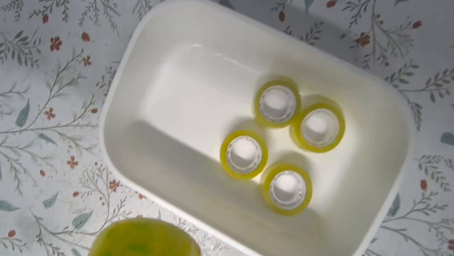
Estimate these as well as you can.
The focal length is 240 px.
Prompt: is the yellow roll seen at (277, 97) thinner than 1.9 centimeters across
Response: nope

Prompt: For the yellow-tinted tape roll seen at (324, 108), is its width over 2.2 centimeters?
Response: yep

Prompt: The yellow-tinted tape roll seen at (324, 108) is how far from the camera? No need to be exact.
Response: 23 centimeters

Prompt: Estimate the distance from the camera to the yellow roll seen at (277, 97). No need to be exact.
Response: 25 centimeters

